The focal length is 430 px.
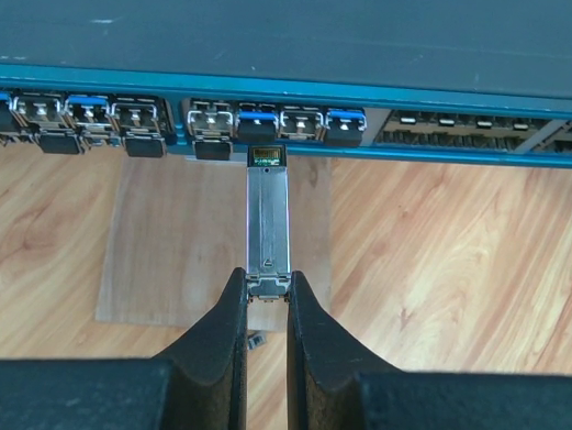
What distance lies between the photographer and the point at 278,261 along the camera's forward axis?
135 mm

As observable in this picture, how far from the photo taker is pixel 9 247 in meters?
0.412

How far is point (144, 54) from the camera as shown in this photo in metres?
0.129

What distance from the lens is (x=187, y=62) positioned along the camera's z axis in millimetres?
130

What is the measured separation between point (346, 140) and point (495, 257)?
391 millimetres

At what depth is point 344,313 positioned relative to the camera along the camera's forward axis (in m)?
0.428

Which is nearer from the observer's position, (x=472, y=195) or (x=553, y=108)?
(x=553, y=108)

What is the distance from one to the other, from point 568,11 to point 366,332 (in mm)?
328

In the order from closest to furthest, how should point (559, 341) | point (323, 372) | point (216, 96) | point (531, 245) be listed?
point (323, 372)
point (216, 96)
point (559, 341)
point (531, 245)

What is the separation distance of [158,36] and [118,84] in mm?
20

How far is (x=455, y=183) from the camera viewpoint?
492 millimetres

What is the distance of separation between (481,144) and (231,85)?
10.4 cm

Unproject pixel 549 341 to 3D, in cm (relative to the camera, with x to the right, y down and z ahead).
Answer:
(27.1, 13.0, 44.2)

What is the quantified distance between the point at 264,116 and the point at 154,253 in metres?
0.314

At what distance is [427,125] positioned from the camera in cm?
15.7

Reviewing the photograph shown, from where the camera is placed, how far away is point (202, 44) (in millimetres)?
133

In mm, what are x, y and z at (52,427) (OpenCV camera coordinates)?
(-17, 16, 31)

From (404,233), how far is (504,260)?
0.113 metres

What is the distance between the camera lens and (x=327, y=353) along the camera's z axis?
8.3cm

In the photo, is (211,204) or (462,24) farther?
(211,204)

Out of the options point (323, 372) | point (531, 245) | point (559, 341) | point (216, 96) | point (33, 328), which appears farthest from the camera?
point (531, 245)

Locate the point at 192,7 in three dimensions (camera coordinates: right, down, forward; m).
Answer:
(-0.030, -0.066, 0.137)

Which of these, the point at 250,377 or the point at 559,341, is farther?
the point at 559,341
